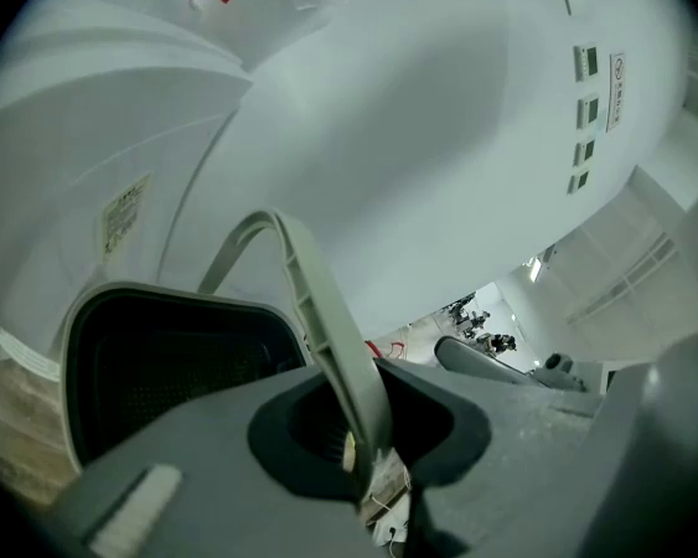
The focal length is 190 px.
What distance separates the spot at pixel [422, 179] from the camera?
296 mm
Order the spot at pixel [270, 280] and the spot at pixel [481, 299] by distance to the camera: which is closest?
The spot at pixel [270, 280]
Compare the depth of the spot at pixel [233, 134] and the spot at pixel [503, 261]. Which is farther?
The spot at pixel [503, 261]
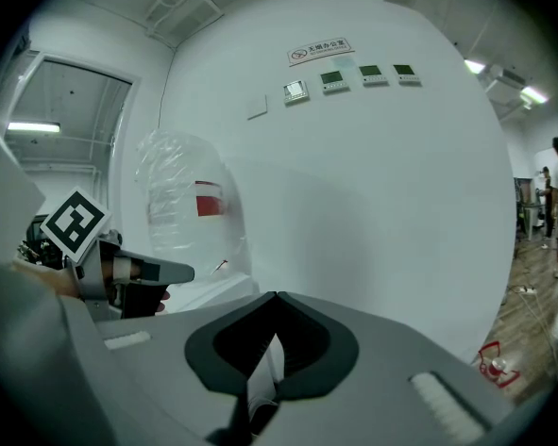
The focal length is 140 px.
What distance separates the container at [187, 212] from the camera?
331 mm
Order the spot at pixel [156, 278] and the spot at pixel [245, 179] by distance to the camera: which is closest?
The spot at pixel [156, 278]
Compare the depth of the spot at pixel [229, 143] and the spot at pixel [400, 243]. Which is farther?
The spot at pixel [229, 143]
